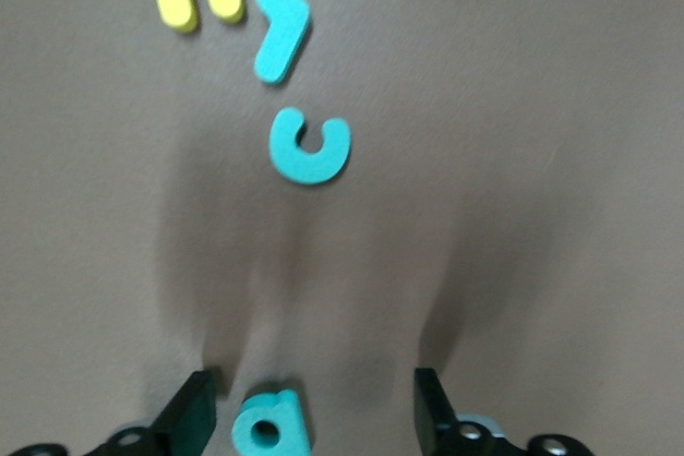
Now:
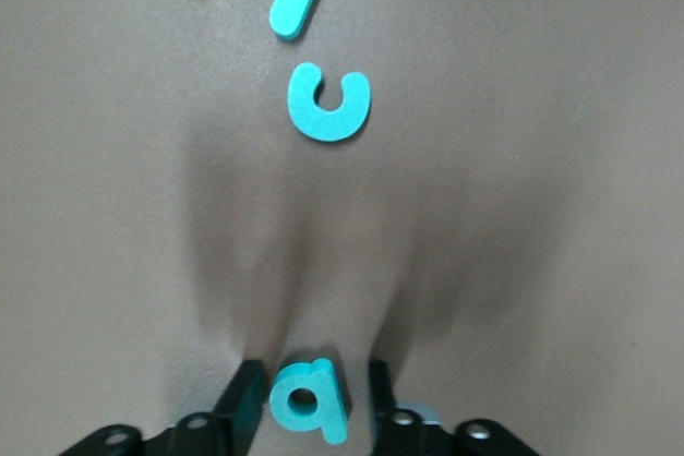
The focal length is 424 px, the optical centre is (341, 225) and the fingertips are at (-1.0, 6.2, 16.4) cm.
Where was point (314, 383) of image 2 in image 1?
[278, 415]
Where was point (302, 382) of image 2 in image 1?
[266, 413]
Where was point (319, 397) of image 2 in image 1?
[282, 429]
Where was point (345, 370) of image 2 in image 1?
[310, 401]
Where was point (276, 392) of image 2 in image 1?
[239, 422]
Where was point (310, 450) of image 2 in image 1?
out of view
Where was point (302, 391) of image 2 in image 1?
[265, 423]
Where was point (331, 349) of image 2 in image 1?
[296, 380]
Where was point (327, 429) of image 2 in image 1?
out of view
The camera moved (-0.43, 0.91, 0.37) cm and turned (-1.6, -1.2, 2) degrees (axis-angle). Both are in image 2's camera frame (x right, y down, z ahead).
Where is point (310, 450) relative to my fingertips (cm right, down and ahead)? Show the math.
In image 1: out of view, so can't triangulate
Estimated depth ≈ 16.2 cm
Right of the camera = (x - centre x) × depth / focal length = (310 - 341) × 16.2 / 424 = -1.2 cm
Down from the camera = (y - centre y) × depth / focal length = (450 - 225) × 16.2 / 424 = 8.6 cm
From the fingertips = (right, down, depth) - fingertips = (-1.2, 8.6, 16.2) - (-1.0, 6.2, 16.4) = (-0.2, 2.4, -0.2) cm
Between the fingers? no
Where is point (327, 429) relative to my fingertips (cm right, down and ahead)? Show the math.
In image 1: out of view, so can't triangulate
Estimated depth ≈ 15.3 cm
Right of the camera = (x - centre x) × depth / focal length = (327 - 341) × 15.3 / 424 = -0.5 cm
Down from the camera = (y - centre y) × depth / focal length = (429 - 225) × 15.3 / 424 = 7.4 cm
From the fingertips = (right, down, depth) - fingertips = (-0.5, 7.4, 15.3) - (-1.0, 6.2, 16.4) = (0.5, 1.2, -1.1) cm
Between the fingers? maybe
